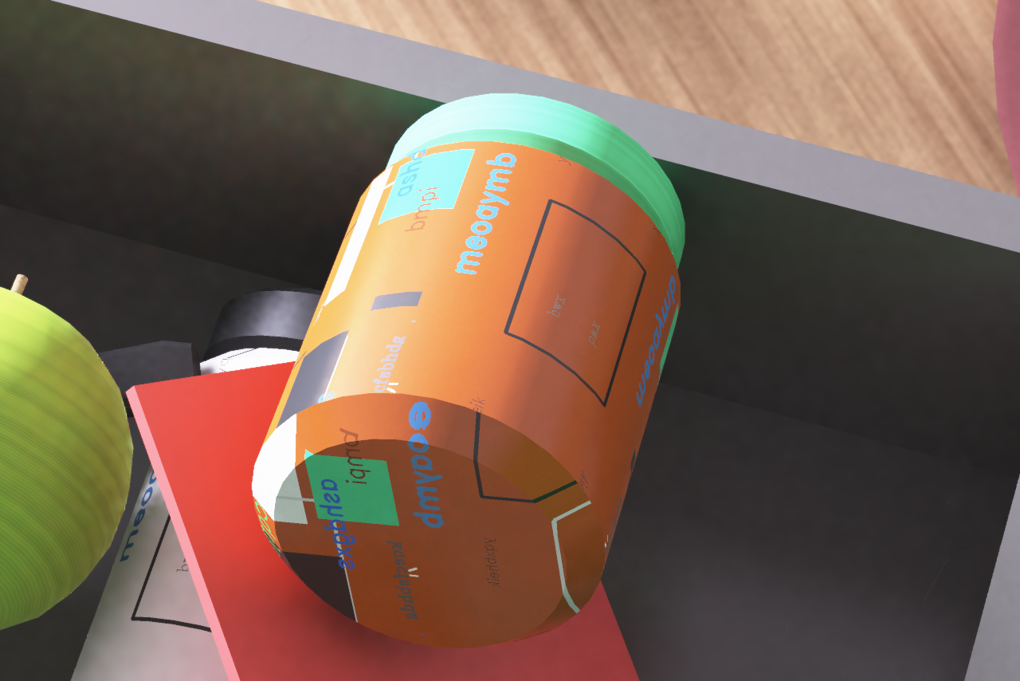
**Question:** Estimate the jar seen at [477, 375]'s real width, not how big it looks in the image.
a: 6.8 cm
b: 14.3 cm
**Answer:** a

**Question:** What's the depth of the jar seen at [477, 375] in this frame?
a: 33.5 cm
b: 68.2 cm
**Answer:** b

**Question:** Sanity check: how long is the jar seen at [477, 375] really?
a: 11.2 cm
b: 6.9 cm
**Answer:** a

